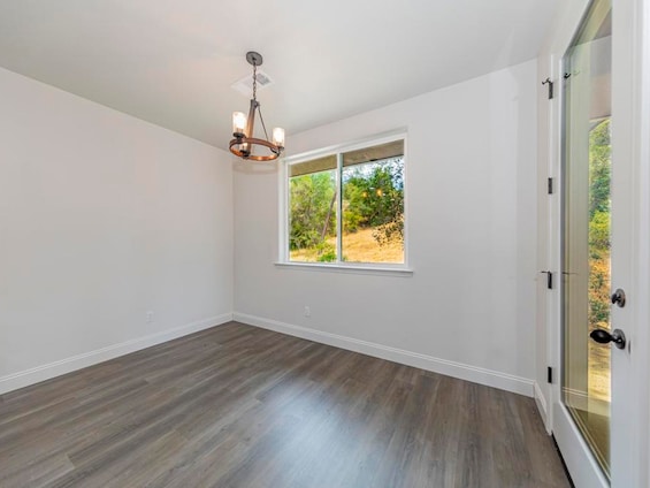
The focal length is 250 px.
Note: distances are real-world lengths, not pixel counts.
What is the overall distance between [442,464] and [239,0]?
3.01 m

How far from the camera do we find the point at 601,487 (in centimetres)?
98

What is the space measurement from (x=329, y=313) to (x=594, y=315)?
2.32 m

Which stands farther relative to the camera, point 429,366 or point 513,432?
point 429,366

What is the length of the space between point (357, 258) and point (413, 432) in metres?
1.75

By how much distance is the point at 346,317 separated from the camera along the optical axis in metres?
2.93

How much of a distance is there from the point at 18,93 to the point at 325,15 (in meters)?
2.78

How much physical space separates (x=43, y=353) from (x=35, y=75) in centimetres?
252

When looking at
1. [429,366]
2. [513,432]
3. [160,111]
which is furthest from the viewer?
[160,111]

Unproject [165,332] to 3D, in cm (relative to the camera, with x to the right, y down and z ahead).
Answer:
(-204, 113, 325)

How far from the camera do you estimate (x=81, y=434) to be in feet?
5.59

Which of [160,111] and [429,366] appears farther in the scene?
[160,111]

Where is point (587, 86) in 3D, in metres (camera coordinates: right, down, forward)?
(1.32, -0.79, 1.23)

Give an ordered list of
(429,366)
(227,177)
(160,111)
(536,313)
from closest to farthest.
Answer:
(536,313) < (429,366) < (160,111) < (227,177)

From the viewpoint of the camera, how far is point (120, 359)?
2771 millimetres

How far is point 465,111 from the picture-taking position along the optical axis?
87.9 inches

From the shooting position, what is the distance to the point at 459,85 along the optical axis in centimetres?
225

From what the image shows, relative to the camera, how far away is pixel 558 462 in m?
1.40

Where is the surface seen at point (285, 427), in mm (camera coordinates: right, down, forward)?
(-265, 1264, 1728)

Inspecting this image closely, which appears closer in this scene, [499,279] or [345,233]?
[499,279]

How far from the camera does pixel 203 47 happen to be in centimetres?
193

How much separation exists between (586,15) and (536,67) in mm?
871

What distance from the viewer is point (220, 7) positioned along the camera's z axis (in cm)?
161
